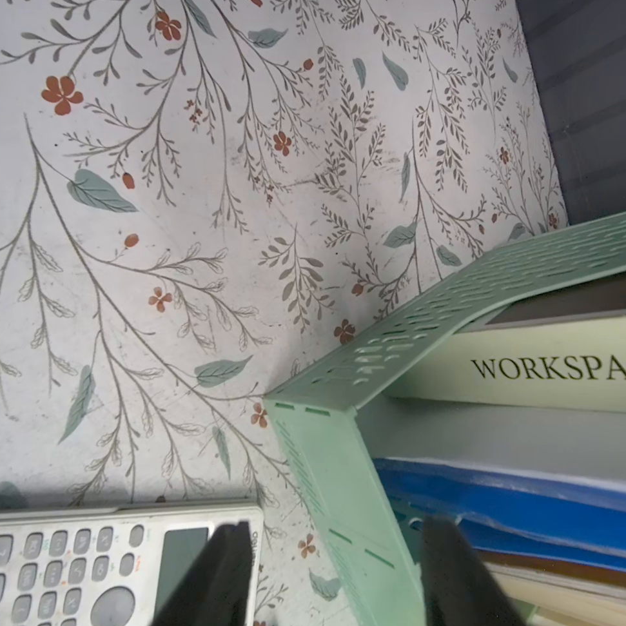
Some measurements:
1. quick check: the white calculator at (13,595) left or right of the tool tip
left
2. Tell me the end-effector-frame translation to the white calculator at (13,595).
left 13.3 centimetres; down 9.9 centimetres; forward 4.7 centimetres
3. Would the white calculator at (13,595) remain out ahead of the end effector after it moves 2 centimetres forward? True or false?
true
